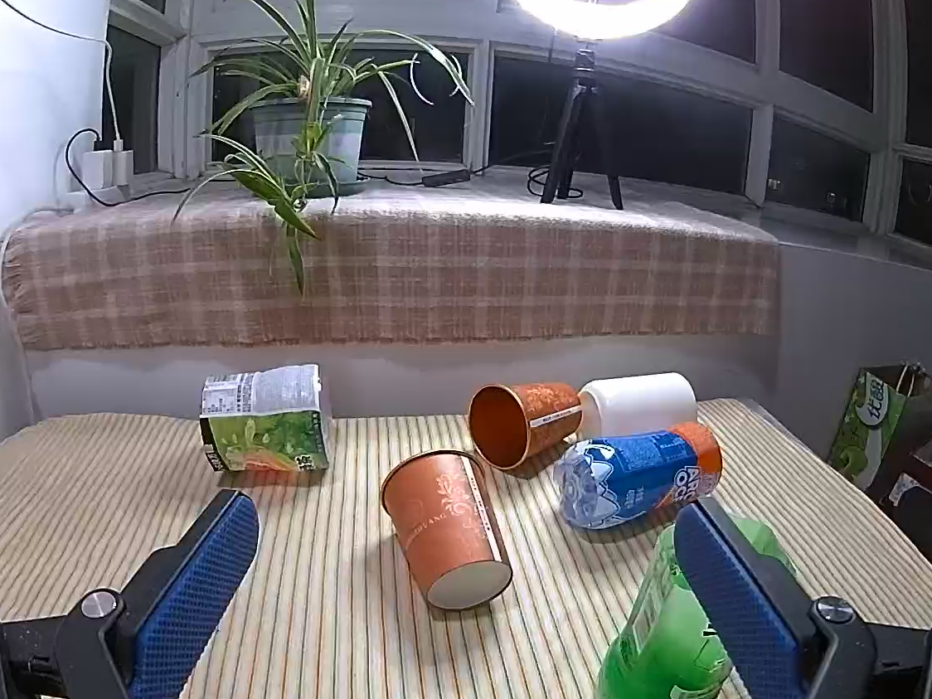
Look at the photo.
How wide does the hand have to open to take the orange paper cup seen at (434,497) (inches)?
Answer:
2.2 in
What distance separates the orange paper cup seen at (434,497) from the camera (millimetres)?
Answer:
297 mm
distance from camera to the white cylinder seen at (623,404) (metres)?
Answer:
0.419 m
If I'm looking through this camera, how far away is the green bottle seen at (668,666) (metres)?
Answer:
0.175 m
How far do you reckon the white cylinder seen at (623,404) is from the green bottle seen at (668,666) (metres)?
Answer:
0.265 m
